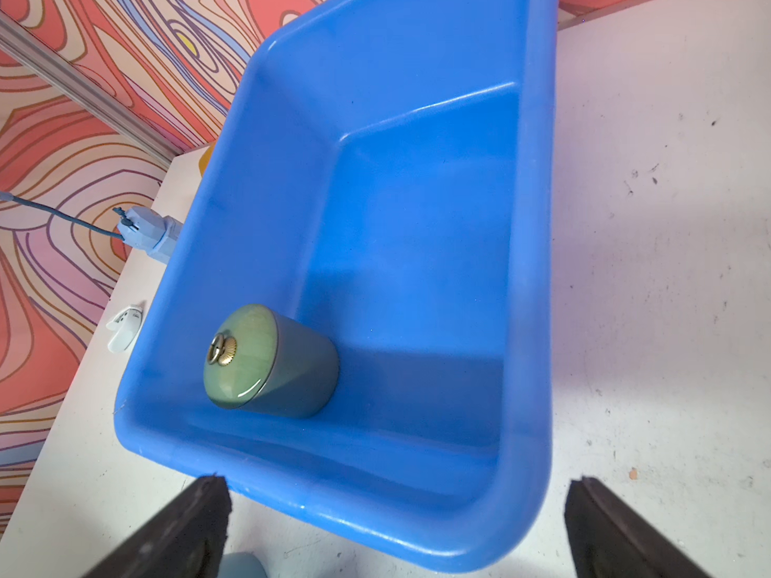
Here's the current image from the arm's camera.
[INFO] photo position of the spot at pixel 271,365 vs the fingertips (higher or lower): Higher.
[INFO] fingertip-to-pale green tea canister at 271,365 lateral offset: Left by 100 mm.
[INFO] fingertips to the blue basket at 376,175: 371 mm.
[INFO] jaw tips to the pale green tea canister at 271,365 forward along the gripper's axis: 152 mm.
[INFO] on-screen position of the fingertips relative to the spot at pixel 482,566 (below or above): Above.
